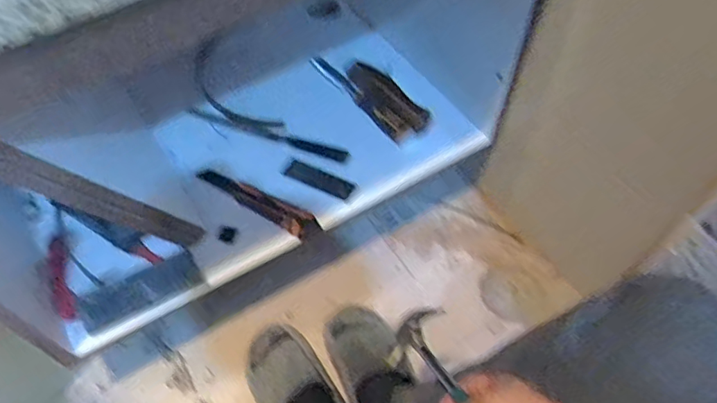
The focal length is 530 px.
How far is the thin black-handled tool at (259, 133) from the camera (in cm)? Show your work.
Opposite edges: (188, 110), (348, 157)
Real span parallel to the image plane: about 30.7 cm
Span in pixels = sqrt((348 - 188)^2 + (157 - 110)^2) = 167 px
Distance from the camera = focal length * real span / span in pixels = 530 * 30.7 / 167 = 97.4 cm
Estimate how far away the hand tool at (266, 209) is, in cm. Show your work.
Opposite edges: (203, 169), (313, 232)
Real span parallel to the image plane: about 21.0 cm
Span in pixels = sqrt((313 - 203)^2 + (232 - 169)^2) = 127 px
Distance from the camera = focal length * real span / span in pixels = 530 * 21.0 / 127 = 87.6 cm
